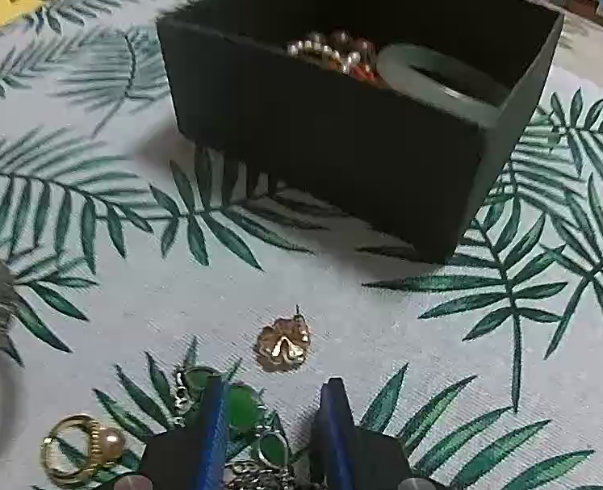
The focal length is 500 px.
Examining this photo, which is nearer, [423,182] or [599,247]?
[423,182]

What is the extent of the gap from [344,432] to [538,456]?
0.066 meters

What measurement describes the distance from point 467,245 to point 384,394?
65 millimetres

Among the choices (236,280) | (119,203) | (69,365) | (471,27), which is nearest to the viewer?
(69,365)

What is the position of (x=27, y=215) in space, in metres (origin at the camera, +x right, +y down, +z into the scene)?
(-0.111, -0.013, 0.180)

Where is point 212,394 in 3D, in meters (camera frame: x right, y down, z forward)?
(-0.020, 0.034, 0.108)

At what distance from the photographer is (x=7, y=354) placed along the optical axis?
0.138 metres

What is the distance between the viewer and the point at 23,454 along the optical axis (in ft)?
0.383

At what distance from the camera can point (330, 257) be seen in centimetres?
16.6

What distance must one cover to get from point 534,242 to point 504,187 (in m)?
0.030

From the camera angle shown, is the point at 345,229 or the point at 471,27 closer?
the point at 345,229

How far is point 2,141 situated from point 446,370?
8.94 inches

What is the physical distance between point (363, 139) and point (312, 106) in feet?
0.063

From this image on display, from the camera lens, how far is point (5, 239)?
172mm

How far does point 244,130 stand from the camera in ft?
0.596

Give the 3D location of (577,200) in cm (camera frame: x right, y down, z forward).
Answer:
(11.7, -2.0, 18.6)

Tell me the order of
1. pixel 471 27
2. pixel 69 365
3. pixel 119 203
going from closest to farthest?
1. pixel 69 365
2. pixel 119 203
3. pixel 471 27

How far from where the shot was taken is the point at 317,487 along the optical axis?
0.116 m

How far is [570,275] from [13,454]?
0.192 m

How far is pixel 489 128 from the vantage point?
0.399 feet

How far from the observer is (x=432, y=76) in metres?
0.239

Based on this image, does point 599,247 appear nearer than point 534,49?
Yes

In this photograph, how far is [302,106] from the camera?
6.12 inches
